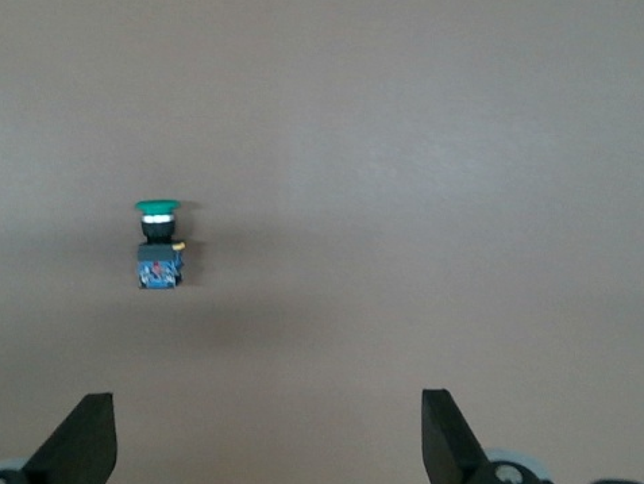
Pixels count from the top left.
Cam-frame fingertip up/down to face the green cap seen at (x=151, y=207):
up
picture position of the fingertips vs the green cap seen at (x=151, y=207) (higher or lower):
lower
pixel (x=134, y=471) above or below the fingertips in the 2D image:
below
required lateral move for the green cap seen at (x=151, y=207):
left
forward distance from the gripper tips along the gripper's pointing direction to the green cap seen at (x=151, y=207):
30.4 centimetres
